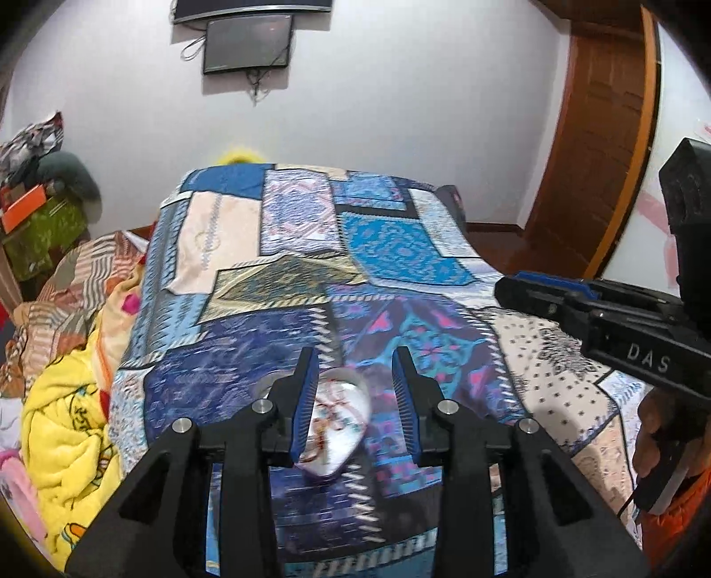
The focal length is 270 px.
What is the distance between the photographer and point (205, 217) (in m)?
0.489

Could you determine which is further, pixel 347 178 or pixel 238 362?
pixel 347 178

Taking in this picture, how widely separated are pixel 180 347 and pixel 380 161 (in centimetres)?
142.0

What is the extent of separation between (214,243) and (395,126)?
1.222 m

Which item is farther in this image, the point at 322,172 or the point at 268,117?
the point at 268,117

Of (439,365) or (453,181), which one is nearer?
(439,365)

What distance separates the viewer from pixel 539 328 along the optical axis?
325 millimetres

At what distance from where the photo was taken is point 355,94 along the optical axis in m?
1.116

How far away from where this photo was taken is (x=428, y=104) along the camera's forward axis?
4.028ft

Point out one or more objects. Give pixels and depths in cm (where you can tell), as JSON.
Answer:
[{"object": "clear plastic dish", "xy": [339, 422]}, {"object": "wooden door", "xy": [596, 147]}, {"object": "patchwork bedspread", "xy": [310, 248], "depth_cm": 52.2}]

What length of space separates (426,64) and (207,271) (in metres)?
1.467

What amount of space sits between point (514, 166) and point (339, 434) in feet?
6.966

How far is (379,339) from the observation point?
0.928ft

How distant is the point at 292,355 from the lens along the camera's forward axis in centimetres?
25.7

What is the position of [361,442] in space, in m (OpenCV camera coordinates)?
(0.004, 0.136, 0.212)

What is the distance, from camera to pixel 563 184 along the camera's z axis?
1.465 metres

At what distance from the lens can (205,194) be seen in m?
0.519

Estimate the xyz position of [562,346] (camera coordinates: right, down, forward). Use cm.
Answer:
(27.7, 8.1, 28.4)
